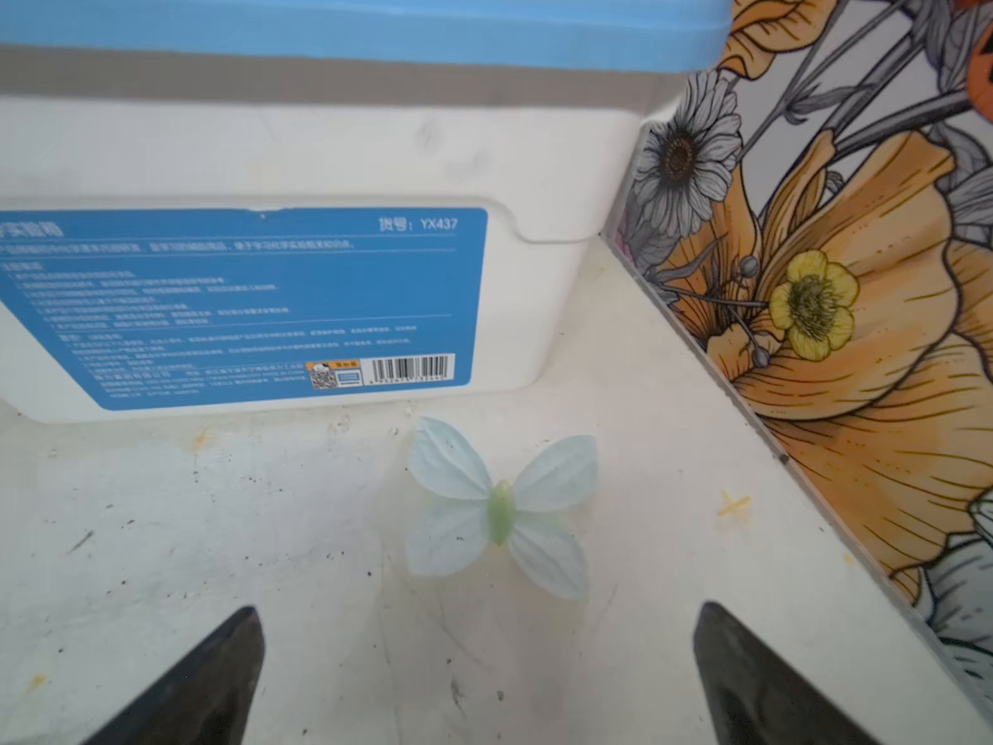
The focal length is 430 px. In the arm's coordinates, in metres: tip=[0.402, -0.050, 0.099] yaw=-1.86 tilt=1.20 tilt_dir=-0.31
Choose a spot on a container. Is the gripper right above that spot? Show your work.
Container: at (221, 195)
Where the gripper would land: (462, 697)
Gap right in the image ≈ -0.086 m
Gap up in the image ≈ 0.105 m
Image right, in the arm's axes = (cos(yaw), sin(yaw)) = (cos(-1.86), sin(-1.86)) = (-0.285, -0.958)
Image up, in the arm's axes = (-sin(yaw), cos(yaw)) = (0.958, -0.285)
Move = gap right × image right + gap up × image up = -0.086 × (-0.285, -0.958) + 0.105 × (0.958, -0.285) = (0.125, 0.052) m
New position = tip + move = (0.402, -0.050) + (0.125, 0.052) = (0.527, 0.002) m
Distance to move = √(0.125² + 0.052²) = 0.135 m
Lined up (within 0.02 m)? 0.135 ≥ 0.02, so no
